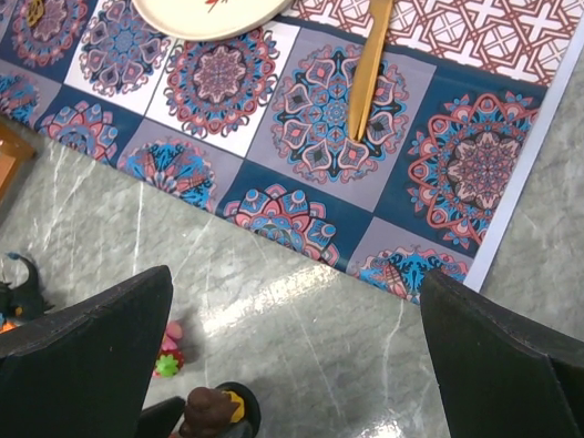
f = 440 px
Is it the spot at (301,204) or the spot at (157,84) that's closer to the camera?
spot at (301,204)
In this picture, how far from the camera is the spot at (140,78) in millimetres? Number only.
410
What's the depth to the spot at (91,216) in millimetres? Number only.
411
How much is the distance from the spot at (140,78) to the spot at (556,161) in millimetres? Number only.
353
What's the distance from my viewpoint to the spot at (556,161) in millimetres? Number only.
272
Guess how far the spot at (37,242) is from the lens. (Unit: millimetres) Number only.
432
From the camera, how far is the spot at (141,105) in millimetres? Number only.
405
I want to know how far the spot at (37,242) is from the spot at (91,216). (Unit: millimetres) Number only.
71
